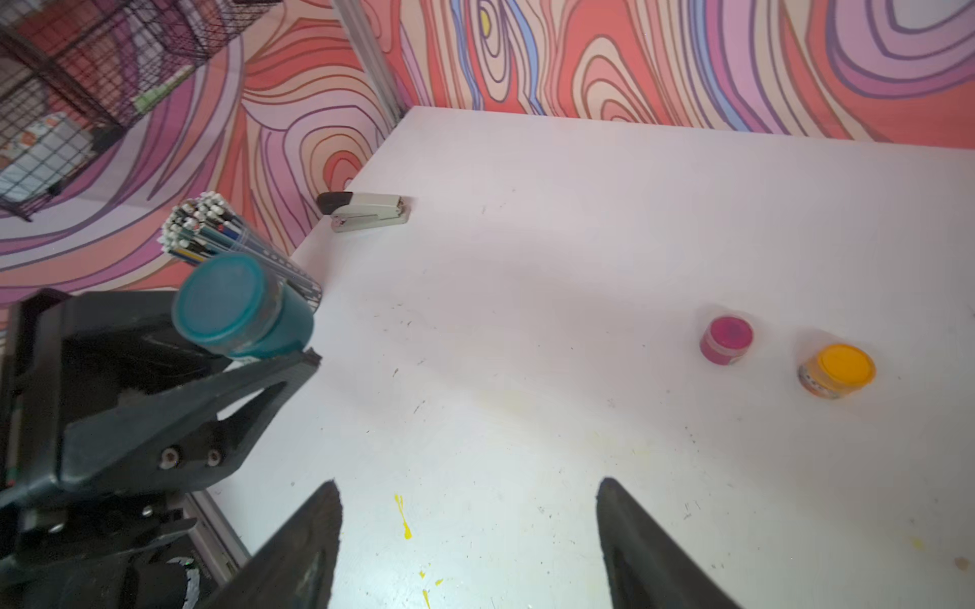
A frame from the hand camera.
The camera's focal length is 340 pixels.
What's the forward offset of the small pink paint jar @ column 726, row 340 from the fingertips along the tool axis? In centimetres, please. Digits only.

19

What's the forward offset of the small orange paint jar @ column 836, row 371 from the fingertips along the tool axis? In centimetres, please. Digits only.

16

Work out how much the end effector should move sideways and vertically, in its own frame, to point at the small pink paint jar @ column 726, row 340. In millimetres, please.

right by 222, down by 72

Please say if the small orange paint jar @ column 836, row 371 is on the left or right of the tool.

right

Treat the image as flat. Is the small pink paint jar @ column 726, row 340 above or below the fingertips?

above

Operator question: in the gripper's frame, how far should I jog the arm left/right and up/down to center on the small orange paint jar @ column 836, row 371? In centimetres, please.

right by 28, down by 7

